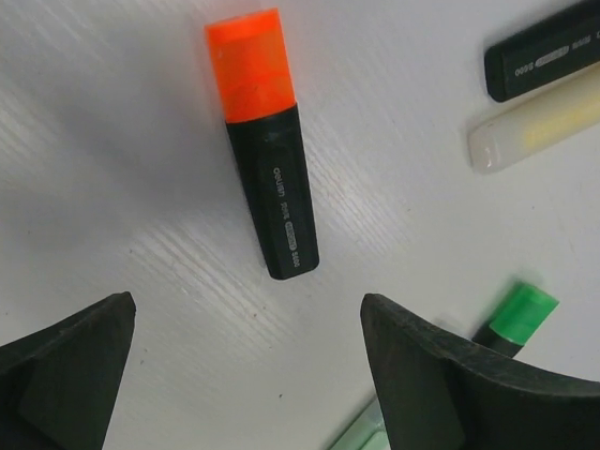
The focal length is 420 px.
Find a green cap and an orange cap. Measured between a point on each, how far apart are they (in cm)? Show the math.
Green cap: pixel (528, 305), depth ≈ 23.1 cm
Orange cap: pixel (246, 48), depth ≈ 13.8 cm
Difference in the image plane ≈ 18.1 cm
Depth difference = 23.1 − 13.8 = 9.3 cm
Distance = √(difference in the image plane² + depth difference²) = √(18.1² + 9.3²) = 20.3 cm
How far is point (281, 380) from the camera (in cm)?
22.8
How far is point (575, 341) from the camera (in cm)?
27.7
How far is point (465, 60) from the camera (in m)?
0.173
